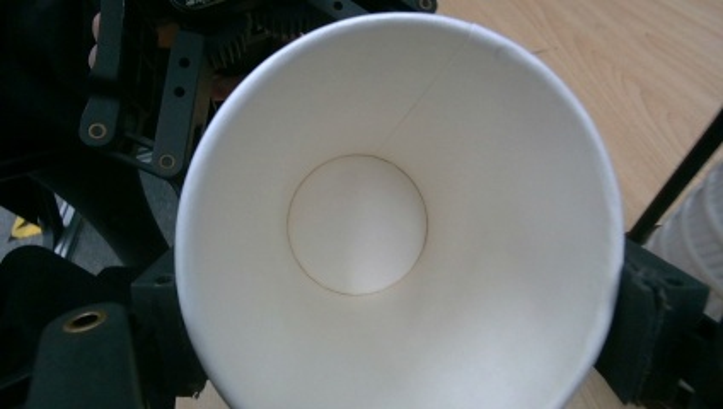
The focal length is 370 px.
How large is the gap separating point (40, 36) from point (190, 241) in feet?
0.91

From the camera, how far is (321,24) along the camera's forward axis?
0.14 metres

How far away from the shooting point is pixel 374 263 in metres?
0.13

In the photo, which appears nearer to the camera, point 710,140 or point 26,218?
point 710,140

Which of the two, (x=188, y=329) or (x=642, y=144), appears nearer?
(x=188, y=329)

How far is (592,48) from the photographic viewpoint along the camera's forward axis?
1.103 ft

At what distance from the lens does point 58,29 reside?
0.23 m

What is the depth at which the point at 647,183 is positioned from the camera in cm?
23.7

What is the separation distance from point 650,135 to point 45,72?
0.43 metres

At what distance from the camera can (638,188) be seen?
23.6cm

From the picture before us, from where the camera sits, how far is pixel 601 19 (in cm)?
36.4

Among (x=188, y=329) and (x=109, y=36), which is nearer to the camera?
(x=188, y=329)

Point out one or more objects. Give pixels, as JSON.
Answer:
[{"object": "cup", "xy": [396, 230]}]

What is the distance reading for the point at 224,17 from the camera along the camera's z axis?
13.1 cm

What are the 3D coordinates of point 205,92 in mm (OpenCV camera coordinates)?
(-51, -37, 121)

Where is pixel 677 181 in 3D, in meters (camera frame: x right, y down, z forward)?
(0.119, -0.008, 0.138)

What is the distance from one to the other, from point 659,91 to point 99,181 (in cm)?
51.3

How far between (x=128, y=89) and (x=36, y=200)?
1.28m
